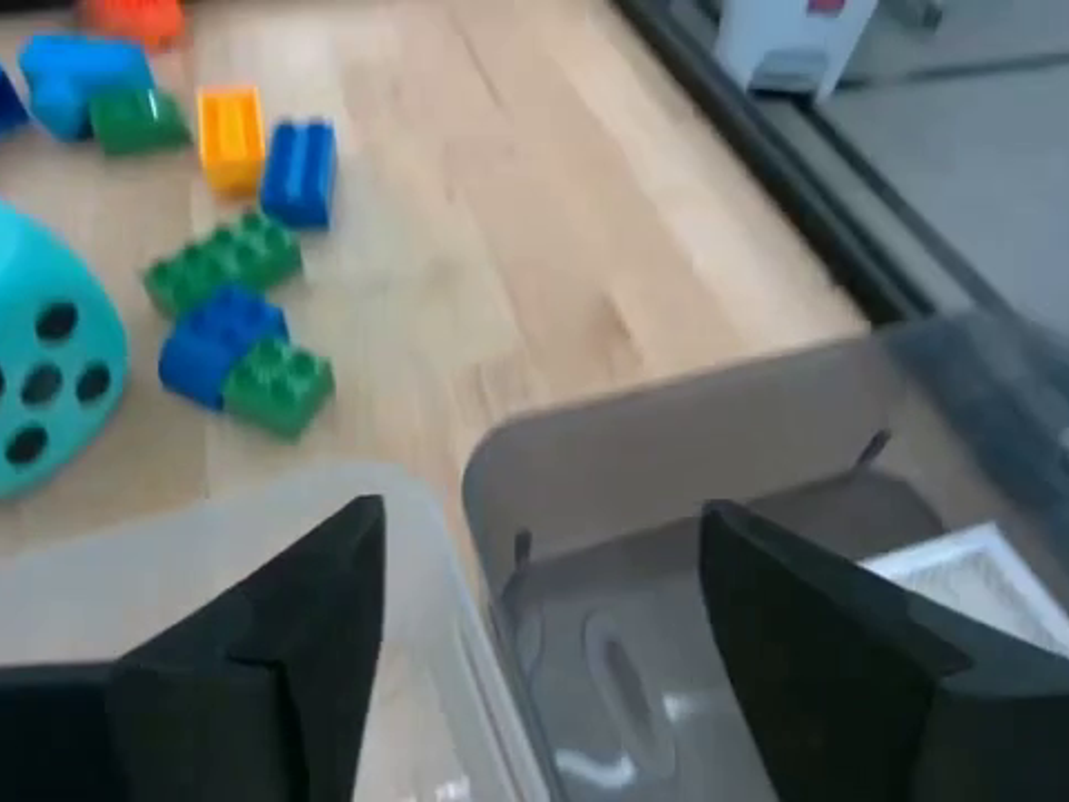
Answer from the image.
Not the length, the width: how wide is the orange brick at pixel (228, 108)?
3.3 centimeters.

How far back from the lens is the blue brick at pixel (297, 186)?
35.2 centimeters.

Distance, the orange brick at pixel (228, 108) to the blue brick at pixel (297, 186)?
8.1 centimeters.

